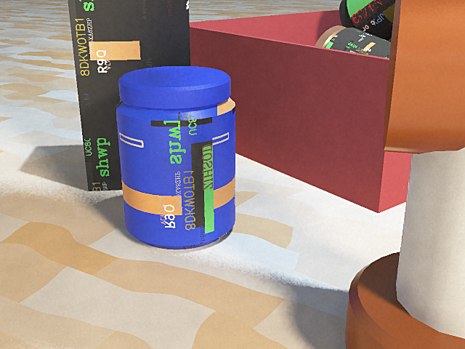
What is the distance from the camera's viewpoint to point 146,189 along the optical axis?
1.196 feet

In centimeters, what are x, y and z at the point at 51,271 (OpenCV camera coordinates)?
(-11.7, 6.3, 35.7)

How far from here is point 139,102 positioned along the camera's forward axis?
347 mm

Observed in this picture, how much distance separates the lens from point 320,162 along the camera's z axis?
0.475m

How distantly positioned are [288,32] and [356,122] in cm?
31.9

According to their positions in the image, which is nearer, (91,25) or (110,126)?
(91,25)

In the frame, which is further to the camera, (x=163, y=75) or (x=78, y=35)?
(x=78, y=35)

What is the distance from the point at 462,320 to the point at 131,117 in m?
0.223

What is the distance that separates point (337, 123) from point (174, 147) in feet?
0.524

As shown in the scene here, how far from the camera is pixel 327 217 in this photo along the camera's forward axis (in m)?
0.429

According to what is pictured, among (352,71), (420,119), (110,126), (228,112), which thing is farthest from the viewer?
(110,126)

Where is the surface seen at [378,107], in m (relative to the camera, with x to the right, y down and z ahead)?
(0.109, -0.050, 0.412)

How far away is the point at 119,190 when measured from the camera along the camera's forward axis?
0.480m

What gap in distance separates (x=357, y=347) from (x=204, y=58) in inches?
15.19

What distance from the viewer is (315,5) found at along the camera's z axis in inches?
89.94

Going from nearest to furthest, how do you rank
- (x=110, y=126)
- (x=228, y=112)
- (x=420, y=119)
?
(x=420, y=119) < (x=228, y=112) < (x=110, y=126)

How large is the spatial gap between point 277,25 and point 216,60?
175 millimetres

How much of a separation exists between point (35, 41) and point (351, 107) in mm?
1103

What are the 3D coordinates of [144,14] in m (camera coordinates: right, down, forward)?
(-0.068, -0.125, 0.429)

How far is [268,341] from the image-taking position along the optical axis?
0.292 meters

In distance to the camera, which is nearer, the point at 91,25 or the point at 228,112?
the point at 228,112

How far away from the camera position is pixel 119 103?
373mm

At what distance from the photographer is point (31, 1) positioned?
98.99 inches
